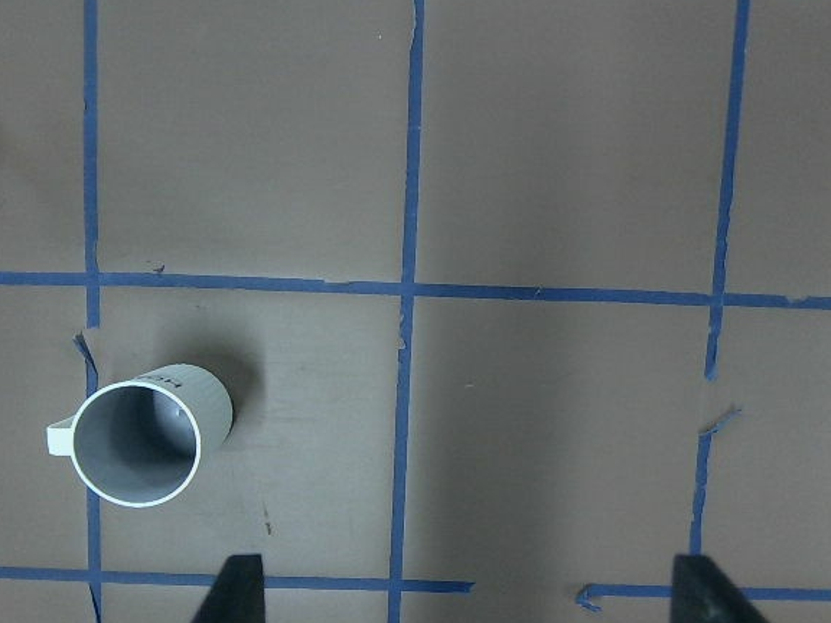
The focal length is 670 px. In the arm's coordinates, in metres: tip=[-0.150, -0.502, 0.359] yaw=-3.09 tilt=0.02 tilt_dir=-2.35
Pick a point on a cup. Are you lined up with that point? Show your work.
Cup: at (139, 437)
Where the gripper would land: (421, 360)
Error right in the image ~ -0.219 m
Error up in the image ~ -0.056 m
Image right, in the arm's axes = (cos(yaw), sin(yaw)) = (cos(-3.09), sin(-3.09)) = (-0.999, -0.052)
Image up, in the arm's axes = (-sin(yaw), cos(yaw)) = (0.052, -0.999)
Move = error right * image right + error up * image up = -0.219 * (-0.999, -0.052) + (-0.056) * (0.052, -0.999) = (0.216, 0.067) m
Target = tip + move = (-0.150, -0.502) + (0.216, 0.067) = (0.066, -0.435) m
Distance to move = sqrt(0.216**2 + 0.067**2) = 0.226 m
Lined up (within 0.02 m)? 0.226 >= 0.02, so no
